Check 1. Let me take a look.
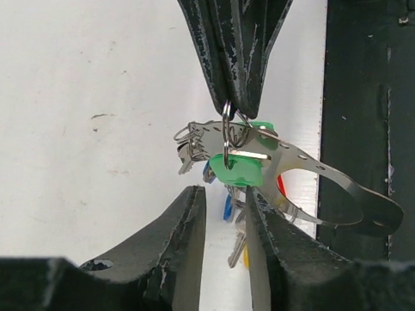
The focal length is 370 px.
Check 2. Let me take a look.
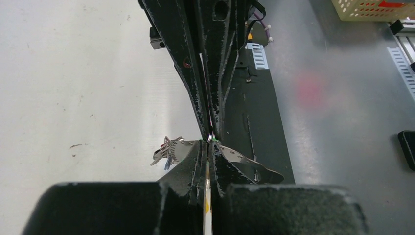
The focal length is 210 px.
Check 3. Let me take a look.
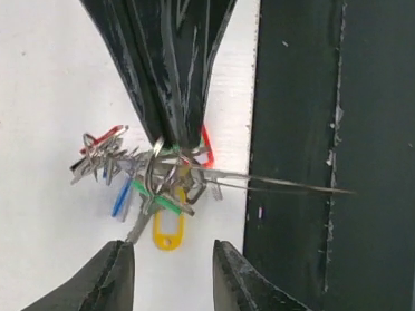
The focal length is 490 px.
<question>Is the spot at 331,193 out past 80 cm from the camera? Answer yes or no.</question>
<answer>no</answer>
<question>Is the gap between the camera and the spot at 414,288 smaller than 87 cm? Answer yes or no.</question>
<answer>yes</answer>
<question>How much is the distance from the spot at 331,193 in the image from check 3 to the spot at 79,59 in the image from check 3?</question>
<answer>21.5 cm</answer>
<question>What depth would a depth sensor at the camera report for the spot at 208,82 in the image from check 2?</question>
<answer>13.0 cm</answer>
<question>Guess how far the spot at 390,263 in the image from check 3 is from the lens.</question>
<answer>36.6 cm</answer>
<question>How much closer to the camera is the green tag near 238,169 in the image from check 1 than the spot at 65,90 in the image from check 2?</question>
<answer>22.2 cm</answer>
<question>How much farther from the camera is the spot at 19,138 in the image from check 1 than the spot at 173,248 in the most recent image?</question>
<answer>6.9 cm</answer>
